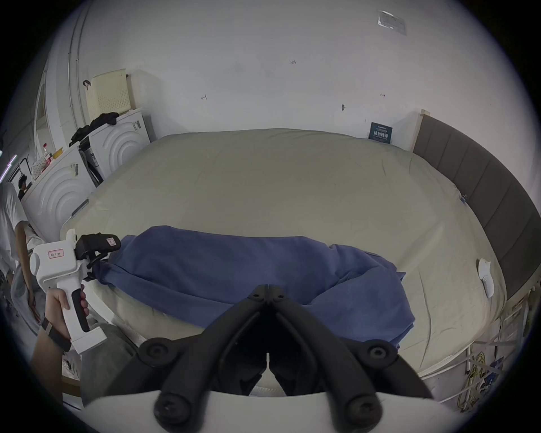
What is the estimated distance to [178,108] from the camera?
0.97 metres

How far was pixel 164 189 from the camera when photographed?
0.47 m

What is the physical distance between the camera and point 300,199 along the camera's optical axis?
0.40 m

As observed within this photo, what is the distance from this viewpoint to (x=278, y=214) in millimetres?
366

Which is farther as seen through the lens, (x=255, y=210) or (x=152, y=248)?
(x=255, y=210)

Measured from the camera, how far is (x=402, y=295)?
15.7 centimetres

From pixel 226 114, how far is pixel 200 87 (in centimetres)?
31.4

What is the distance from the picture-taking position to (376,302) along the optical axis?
16.3cm

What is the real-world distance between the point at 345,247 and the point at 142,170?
2.948 feet

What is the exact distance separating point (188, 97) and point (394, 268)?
1490 mm

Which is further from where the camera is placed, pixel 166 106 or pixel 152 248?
pixel 166 106

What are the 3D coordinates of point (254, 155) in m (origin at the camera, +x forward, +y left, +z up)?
(0.607, 0.065, 0.244)

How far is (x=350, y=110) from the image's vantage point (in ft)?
2.72

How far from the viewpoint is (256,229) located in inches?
13.20

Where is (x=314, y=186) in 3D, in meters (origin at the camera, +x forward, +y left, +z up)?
(0.441, -0.126, 0.088)

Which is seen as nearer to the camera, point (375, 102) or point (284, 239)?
point (284, 239)

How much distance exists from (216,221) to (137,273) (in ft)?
0.69

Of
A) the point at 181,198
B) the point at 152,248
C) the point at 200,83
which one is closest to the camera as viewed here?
the point at 152,248

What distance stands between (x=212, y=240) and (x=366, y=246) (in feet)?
1.04

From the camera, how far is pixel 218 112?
0.98 meters

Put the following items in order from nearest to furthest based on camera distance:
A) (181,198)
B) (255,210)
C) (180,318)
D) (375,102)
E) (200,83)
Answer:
(180,318), (255,210), (181,198), (375,102), (200,83)

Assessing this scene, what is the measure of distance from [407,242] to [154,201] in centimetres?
72.0

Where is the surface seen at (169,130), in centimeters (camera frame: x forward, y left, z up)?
(112.3, 91.5, 77.6)
